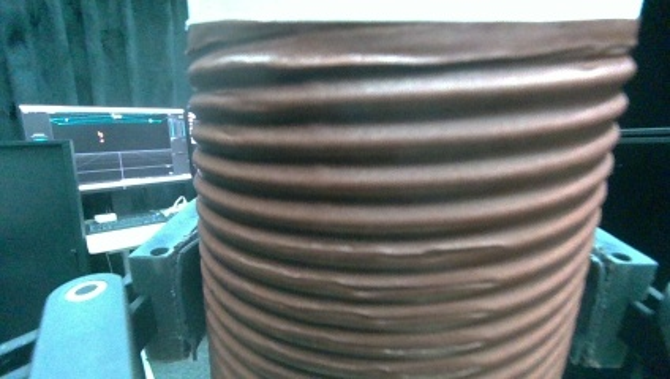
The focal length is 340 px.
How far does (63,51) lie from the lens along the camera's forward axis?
4.887 ft

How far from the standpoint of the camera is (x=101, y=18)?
1554mm

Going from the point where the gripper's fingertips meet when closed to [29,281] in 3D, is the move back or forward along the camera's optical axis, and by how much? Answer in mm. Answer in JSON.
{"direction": "forward", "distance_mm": 1149}

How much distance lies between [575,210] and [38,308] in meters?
1.75

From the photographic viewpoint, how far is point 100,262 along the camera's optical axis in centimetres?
150.7

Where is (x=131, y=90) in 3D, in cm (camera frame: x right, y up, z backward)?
(-98.6, 48.1, -165.3)

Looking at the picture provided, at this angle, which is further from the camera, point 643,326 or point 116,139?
point 116,139

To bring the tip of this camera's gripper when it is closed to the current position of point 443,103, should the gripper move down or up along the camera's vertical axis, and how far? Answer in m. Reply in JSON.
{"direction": "up", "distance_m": 0.018}

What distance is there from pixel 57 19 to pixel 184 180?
0.85m

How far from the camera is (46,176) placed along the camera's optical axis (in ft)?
3.98

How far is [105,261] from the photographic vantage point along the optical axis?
5.002 feet

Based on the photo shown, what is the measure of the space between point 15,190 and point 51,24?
756 mm

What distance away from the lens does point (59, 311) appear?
0.199 ft

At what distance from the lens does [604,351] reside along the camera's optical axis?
7.3 centimetres

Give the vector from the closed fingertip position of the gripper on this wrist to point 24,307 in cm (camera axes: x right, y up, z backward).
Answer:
(-117.0, -43.1, -116.0)

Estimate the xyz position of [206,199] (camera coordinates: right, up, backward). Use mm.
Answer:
(-22, -2, -58)

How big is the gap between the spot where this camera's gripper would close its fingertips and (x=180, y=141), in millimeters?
1734

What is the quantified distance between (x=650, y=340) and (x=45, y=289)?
1701 millimetres

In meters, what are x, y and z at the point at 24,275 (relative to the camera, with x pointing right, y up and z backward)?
(-1.146, -0.316, -1.256)

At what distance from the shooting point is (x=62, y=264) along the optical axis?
1266 millimetres

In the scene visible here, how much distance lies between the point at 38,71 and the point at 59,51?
12.2cm

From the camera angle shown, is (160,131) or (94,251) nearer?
(94,251)

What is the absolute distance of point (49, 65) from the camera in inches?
57.73

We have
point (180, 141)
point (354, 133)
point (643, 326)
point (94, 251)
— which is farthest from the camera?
point (180, 141)

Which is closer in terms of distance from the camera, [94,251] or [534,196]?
[534,196]

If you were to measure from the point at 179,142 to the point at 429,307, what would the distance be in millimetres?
1791

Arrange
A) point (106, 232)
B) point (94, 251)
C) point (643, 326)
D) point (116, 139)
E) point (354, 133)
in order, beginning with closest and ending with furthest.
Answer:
point (354, 133) < point (643, 326) < point (94, 251) < point (106, 232) < point (116, 139)
